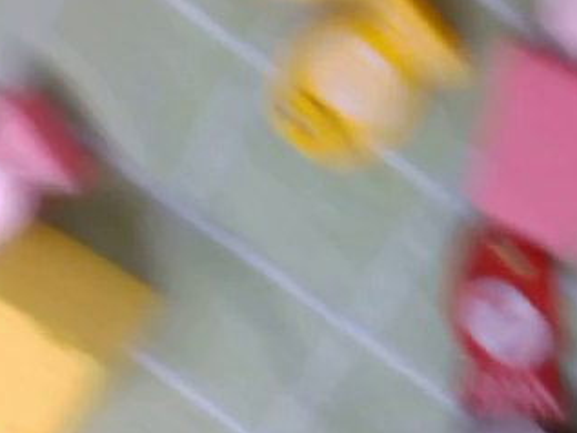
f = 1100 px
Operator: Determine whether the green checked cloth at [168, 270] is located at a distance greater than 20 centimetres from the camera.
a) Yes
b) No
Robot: a
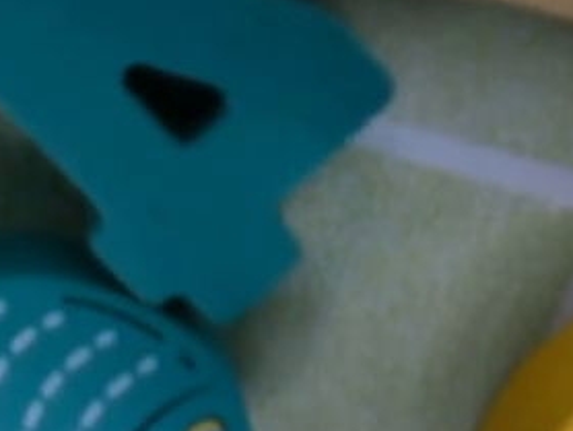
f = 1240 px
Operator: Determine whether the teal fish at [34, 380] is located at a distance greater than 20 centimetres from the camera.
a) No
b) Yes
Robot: a
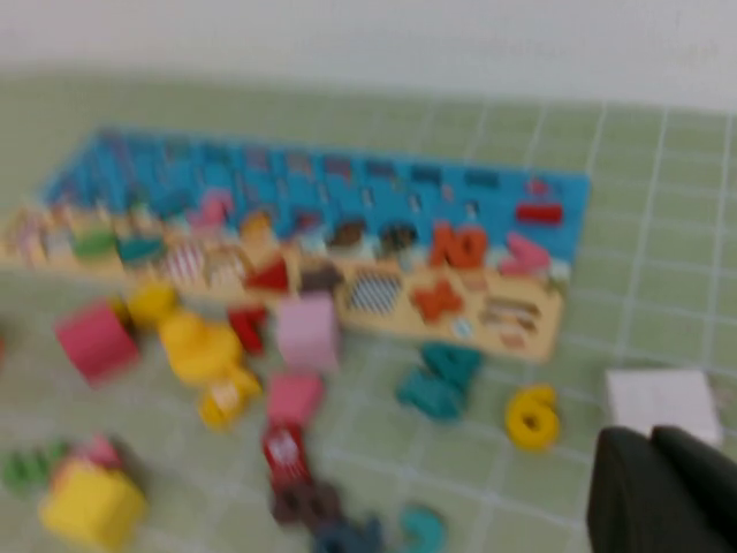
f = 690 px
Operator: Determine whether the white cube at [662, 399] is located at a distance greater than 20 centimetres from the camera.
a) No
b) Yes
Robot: b
